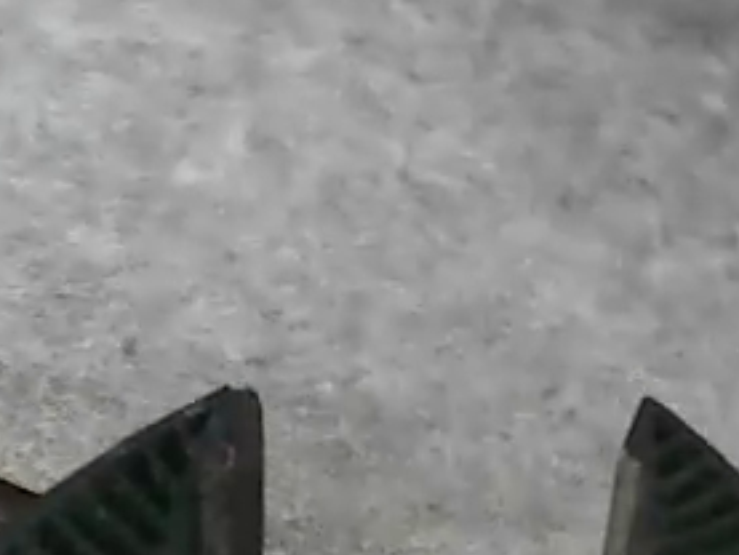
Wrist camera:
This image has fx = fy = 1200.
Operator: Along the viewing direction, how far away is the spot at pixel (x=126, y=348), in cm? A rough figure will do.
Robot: about 20 centimetres
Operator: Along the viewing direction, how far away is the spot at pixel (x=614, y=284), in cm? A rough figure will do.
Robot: about 20 centimetres
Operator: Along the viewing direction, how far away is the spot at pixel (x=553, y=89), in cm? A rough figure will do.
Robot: about 18 centimetres
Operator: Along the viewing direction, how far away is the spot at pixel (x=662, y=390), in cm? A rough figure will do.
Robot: about 21 centimetres
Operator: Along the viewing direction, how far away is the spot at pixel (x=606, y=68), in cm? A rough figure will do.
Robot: about 18 centimetres
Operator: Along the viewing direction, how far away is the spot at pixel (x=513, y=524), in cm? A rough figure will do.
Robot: about 22 centimetres
